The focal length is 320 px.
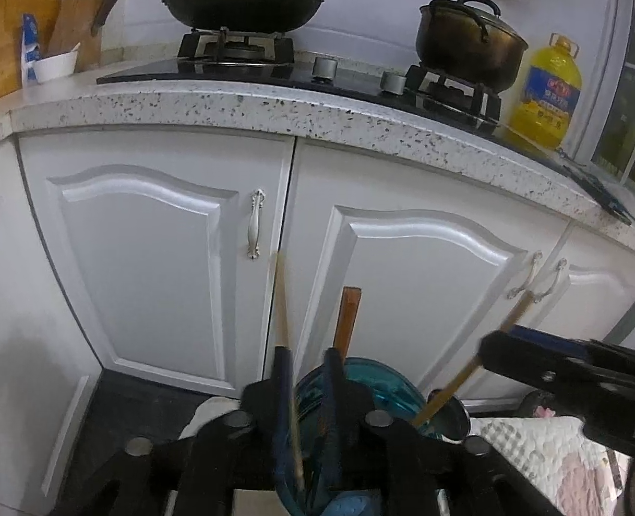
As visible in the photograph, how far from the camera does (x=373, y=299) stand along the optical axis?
1.682ft

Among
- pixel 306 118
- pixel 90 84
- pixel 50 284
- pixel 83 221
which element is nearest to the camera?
pixel 306 118

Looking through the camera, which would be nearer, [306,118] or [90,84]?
[306,118]

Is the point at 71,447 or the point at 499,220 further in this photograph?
the point at 71,447

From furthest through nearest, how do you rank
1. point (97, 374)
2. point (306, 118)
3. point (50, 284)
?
1. point (97, 374)
2. point (50, 284)
3. point (306, 118)

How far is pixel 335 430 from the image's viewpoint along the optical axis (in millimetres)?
74

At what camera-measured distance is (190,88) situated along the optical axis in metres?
0.306

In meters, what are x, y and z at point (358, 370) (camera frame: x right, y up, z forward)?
(0.028, -0.076, 0.208)

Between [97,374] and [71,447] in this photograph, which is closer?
[71,447]

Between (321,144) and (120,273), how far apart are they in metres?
0.406

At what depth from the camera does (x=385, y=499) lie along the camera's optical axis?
5.2 centimetres

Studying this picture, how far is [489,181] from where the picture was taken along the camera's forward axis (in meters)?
0.350

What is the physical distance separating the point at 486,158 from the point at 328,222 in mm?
221

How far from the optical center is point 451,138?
32.2cm

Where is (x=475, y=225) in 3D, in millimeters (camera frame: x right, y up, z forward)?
(226, 49, 420)

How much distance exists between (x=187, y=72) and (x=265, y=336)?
0.467 m

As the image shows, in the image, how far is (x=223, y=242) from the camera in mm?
446

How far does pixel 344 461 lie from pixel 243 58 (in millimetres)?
626

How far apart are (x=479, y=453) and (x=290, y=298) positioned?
466 mm

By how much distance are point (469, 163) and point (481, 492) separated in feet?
1.191

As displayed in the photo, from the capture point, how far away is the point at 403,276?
48.1cm

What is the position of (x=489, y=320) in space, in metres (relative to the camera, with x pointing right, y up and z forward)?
(0.331, -0.113, 0.546)

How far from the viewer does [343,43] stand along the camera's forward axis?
732 mm
